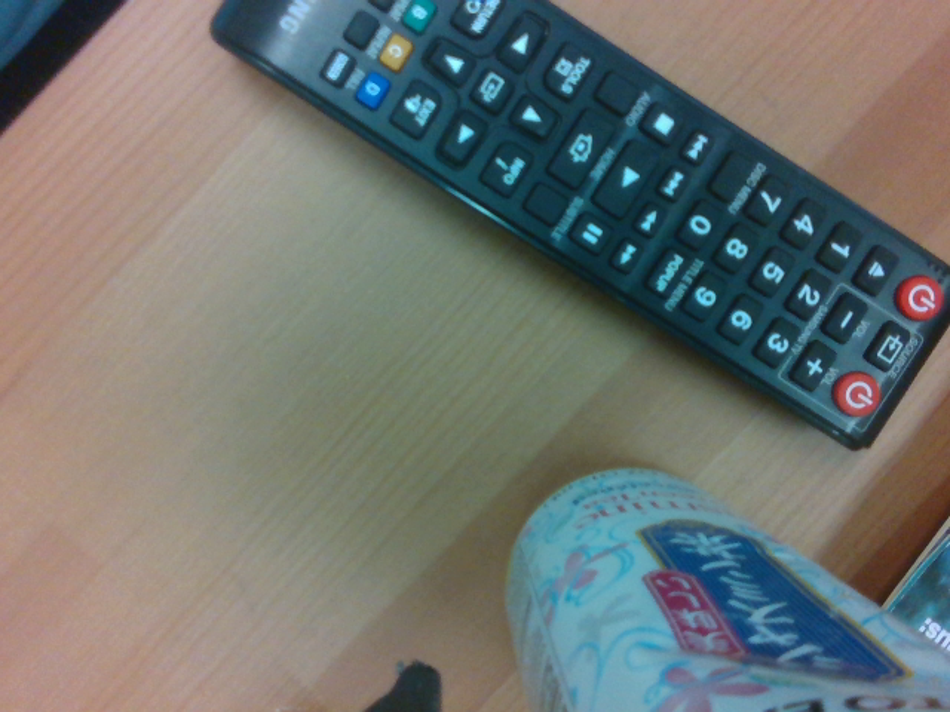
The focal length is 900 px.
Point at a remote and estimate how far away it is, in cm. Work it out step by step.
Pixel: (502, 100)
Endpoints: (534, 245), (647, 68)
Span in pixels = √((647 − 534)² + (245 − 68)²) = 210 px
True span ≈ 4.1 cm
Depth = focal length × true span ÷ span in pixels = 900 × 4.1 ÷ 210 = 17.6 cm
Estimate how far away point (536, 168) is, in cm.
17.9
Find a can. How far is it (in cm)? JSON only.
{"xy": [650, 601], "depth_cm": 12.9}
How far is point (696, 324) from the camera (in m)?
0.186
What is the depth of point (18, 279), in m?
0.195
